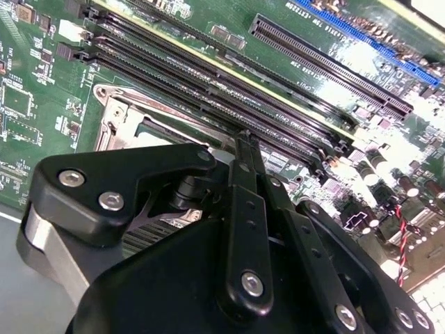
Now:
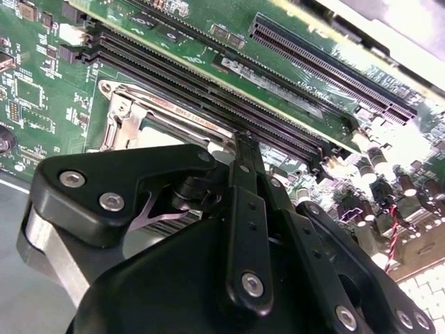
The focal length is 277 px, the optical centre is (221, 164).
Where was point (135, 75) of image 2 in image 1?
[134, 77]
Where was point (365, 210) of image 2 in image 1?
[369, 215]
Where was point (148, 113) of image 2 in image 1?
[145, 118]
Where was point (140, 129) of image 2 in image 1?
[135, 136]
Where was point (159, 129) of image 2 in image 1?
[156, 134]
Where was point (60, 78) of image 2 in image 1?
[52, 84]
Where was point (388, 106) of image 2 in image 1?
[386, 101]
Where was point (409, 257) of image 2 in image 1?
[419, 262]
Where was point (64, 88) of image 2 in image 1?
[56, 95]
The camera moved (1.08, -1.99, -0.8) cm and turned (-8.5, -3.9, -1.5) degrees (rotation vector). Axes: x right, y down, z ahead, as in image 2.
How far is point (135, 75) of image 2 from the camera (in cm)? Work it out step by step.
In image 1: (134, 77)
Lens distortion: small
With the camera's turn undone = (134, 77) rotated by (8.5, 3.9, 1.5) degrees = (153, 29)
Disparity in y = 29 - 75 = -46 px
Pixels from centre = 29 - 164 = -135 px
Depth = (focal length · move down - pixels from centre · move ahead) / disparity = (277 · (-1.99) - (-135) · (-0.8)) / (-46) = (-551.23 - 108) / (-46) = -659.23 / (-46) = 14.3 cm
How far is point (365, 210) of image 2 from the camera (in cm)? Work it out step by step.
In image 1: (369, 215)
Lens distortion: small
With the camera's turn undone = (369, 215) rotated by (8.5, 3.9, 1.5) degrees = (390, 179)
Disparity in y = 179 - 210 = -31 px
Pixels from centre = 179 - 164 = 15 px
Depth = (focal length · move down - pixels from centre · move ahead) / disparity = (277 · (-1.99) - 15 · (-0.8)) / (-31) = (-551.23 - (-12)) / (-31) = -539.23 / (-31) = 17.4 cm
